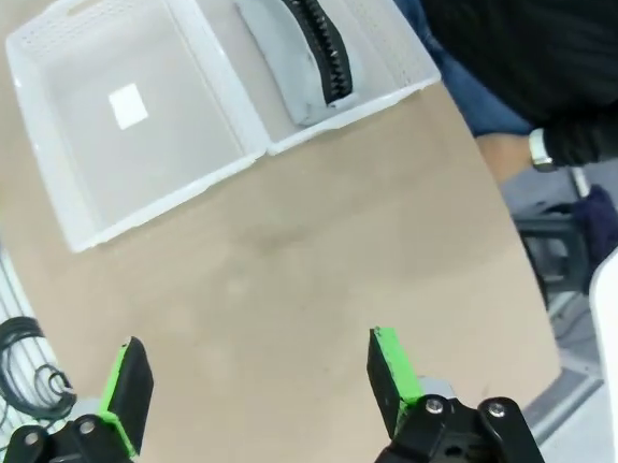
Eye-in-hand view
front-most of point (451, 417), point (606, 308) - point (451, 417)
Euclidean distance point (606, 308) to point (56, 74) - 76.0cm
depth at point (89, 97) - 39.2cm
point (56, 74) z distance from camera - 38.4cm
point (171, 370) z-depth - 43.3cm
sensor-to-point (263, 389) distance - 42.4cm
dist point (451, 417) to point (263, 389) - 36.6cm
